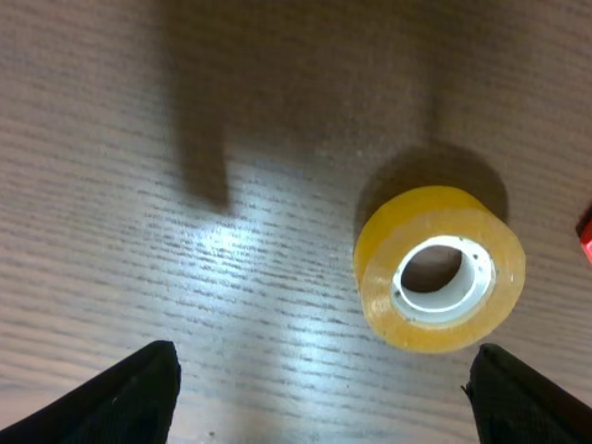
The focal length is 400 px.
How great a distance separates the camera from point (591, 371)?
0.170 meters

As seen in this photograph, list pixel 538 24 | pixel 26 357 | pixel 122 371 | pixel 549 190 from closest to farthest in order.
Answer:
pixel 122 371 < pixel 538 24 < pixel 549 190 < pixel 26 357

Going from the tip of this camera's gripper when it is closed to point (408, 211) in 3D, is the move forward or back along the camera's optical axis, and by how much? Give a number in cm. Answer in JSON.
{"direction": "forward", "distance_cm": 2.8}

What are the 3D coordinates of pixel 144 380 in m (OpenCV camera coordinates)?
(-0.031, 0.032, 0.083)

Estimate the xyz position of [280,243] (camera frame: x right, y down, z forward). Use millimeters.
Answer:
(-5, 8, 142)

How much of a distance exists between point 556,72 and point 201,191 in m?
0.121

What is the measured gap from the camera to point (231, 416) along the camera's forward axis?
0.568 ft

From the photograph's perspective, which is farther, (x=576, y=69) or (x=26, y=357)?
(x=26, y=357)

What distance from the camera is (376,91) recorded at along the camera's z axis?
0.406 feet

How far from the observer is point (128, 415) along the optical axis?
0.078m

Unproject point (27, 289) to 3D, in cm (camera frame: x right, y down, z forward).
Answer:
(-9.5, 2.4, 14.7)

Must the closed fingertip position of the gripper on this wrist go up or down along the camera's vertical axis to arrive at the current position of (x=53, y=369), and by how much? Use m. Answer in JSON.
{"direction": "down", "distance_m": 0.023}

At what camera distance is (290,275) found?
14.7cm

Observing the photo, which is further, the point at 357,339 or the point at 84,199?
the point at 357,339

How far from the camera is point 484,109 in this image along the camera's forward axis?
0.413 ft

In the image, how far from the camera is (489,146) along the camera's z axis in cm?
13.1

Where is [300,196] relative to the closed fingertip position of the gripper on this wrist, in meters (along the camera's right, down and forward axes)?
(-0.004, -0.042, 0.041)

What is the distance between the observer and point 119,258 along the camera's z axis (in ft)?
0.469

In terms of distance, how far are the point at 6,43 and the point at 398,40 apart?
0.113m

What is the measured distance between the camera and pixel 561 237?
144 millimetres

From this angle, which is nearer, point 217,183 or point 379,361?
point 217,183

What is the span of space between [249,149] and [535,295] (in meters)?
0.125

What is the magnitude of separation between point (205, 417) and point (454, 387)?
0.357 ft

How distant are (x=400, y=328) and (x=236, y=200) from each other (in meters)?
0.070

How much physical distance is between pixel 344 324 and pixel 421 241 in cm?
5.2

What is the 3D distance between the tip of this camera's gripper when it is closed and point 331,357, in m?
0.070

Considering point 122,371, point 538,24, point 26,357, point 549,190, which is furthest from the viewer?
point 26,357
